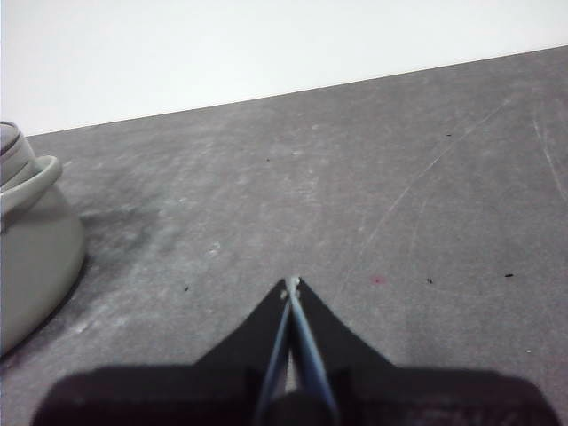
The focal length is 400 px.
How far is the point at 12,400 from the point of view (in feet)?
0.902

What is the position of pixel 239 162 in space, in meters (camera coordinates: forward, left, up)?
(0.538, 0.070, 0.066)

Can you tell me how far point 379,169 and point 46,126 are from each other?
2.560 feet

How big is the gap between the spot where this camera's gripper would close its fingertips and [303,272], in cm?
19.3

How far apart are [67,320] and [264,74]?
1.857ft

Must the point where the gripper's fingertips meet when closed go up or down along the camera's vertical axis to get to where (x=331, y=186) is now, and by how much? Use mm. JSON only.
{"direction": "up", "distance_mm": 53}

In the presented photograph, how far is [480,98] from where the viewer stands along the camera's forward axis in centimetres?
54.8

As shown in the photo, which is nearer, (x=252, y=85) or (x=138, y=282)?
(x=138, y=282)

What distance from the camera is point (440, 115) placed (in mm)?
529

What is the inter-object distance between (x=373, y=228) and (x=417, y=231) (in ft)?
0.123

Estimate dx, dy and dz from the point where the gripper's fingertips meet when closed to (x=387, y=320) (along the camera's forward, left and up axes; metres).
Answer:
(0.134, -0.064, -0.047)

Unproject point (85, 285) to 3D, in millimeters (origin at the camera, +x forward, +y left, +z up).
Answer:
(374, 191, -68)

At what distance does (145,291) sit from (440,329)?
0.239m

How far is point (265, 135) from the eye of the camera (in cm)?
60.5

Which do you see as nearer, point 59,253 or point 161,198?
point 59,253

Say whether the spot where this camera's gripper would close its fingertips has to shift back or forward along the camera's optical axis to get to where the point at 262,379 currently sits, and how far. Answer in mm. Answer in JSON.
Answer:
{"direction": "back", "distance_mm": 59}

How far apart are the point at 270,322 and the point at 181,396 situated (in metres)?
0.045

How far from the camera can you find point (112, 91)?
81.8cm

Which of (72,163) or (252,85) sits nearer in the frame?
(72,163)

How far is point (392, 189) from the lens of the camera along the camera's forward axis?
402mm

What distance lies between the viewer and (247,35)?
72.7cm

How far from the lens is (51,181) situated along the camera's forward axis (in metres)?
0.293

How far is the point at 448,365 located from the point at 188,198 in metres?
0.342

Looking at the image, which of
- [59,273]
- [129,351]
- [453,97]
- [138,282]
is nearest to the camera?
[129,351]

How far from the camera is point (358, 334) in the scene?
0.264 metres

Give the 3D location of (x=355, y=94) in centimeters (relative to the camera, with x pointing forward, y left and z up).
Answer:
(67.9, -10.9, 19.9)

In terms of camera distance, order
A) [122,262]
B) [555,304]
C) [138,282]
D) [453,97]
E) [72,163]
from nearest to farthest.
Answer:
[555,304]
[138,282]
[122,262]
[453,97]
[72,163]
